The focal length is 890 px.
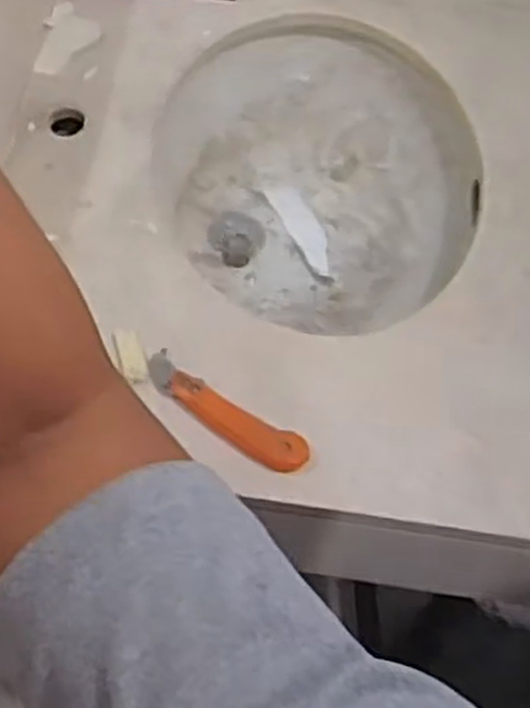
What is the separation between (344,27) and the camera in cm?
101.0

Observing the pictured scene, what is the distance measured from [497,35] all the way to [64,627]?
0.944 metres

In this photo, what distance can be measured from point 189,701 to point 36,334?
4.15 inches

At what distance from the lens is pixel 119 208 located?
84.8cm

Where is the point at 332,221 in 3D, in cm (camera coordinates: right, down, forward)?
(7.4, -15.3, 106.5)

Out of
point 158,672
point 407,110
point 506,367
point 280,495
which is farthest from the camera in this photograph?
point 407,110

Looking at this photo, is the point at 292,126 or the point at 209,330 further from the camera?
the point at 292,126

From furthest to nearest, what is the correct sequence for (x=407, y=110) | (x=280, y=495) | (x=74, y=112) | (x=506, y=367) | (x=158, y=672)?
(x=407, y=110) → (x=74, y=112) → (x=506, y=367) → (x=280, y=495) → (x=158, y=672)

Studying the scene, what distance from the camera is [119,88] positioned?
0.927 metres

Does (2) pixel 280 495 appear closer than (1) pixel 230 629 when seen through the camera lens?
No

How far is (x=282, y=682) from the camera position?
0.223 meters

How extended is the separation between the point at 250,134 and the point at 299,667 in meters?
0.881

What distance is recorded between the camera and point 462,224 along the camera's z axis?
38.35 inches

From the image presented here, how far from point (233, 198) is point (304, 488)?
1.532ft

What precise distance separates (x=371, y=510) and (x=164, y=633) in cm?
51.7

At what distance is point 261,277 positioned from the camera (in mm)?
996

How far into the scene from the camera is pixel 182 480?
0.257 m

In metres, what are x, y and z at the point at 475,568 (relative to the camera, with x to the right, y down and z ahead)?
(0.262, 0.275, 1.169)

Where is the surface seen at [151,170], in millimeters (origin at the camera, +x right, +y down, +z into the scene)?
(-117, -184, 900)

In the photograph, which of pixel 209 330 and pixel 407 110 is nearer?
pixel 209 330

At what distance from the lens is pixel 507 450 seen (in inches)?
29.87

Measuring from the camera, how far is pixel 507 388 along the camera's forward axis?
79.0cm

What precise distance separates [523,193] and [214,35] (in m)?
0.375
